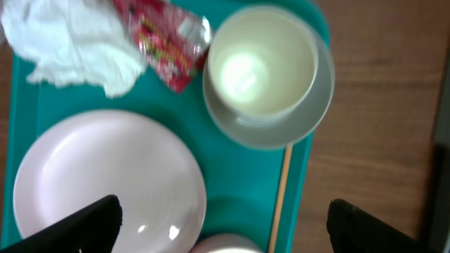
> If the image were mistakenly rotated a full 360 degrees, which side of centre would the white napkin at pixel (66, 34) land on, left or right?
left
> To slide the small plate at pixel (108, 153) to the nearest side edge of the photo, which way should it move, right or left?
left
